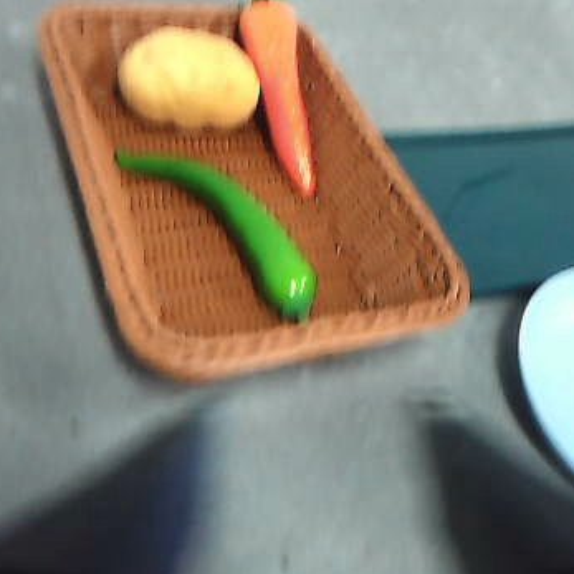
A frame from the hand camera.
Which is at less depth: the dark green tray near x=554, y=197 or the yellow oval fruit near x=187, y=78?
the yellow oval fruit
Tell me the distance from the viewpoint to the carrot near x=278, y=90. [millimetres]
509 millimetres
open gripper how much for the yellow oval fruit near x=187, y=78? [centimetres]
6.5 centimetres
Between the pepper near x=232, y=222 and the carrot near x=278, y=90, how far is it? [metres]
0.115 metres
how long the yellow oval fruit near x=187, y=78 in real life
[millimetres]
91 millimetres
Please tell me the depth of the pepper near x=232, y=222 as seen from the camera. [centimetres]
44.6 centimetres
